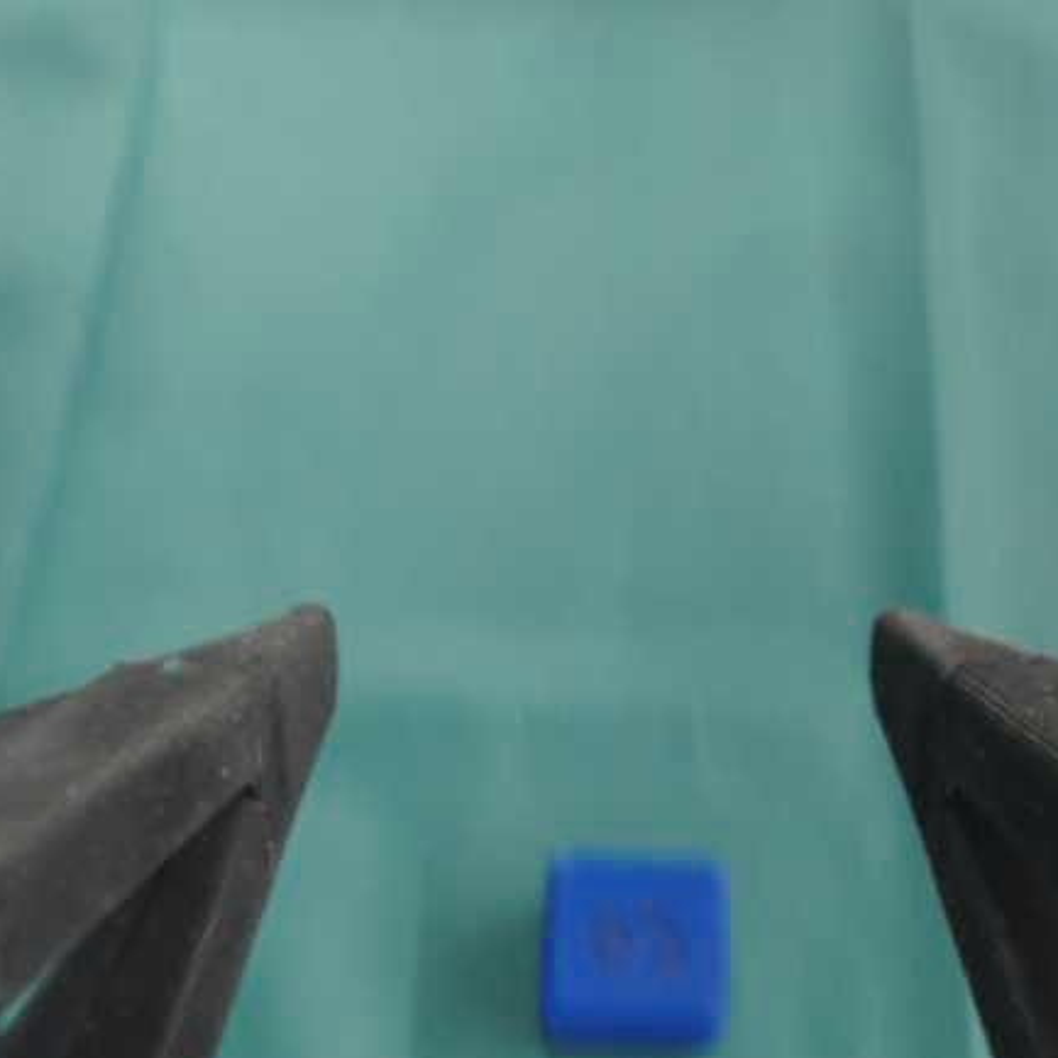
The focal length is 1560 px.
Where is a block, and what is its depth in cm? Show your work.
Position in the image: (636, 944)
Opposite edges: (635, 853), (635, 1049)
Span in the image = 1049 - 853 = 196 px
Actual span ≈ 4.2 cm
Depth = focal length × actual span / span in the image = 1560 × 4.2 / 196 = 33.4 cm
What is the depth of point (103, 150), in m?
0.454
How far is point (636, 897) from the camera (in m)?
0.325
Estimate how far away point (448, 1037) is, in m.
0.352
